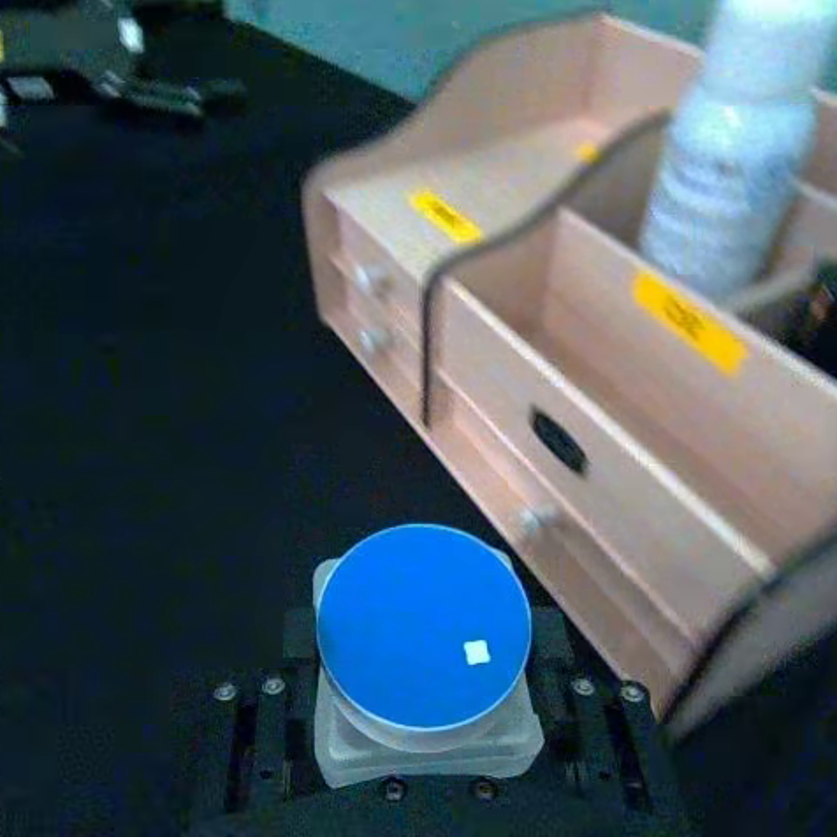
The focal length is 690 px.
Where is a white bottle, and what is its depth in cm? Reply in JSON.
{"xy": [741, 134], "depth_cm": 21.7}
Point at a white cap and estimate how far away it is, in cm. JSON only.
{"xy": [772, 41], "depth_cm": 20.0}
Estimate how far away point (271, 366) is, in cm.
38.4
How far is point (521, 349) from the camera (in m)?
0.249
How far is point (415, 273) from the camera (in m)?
0.296
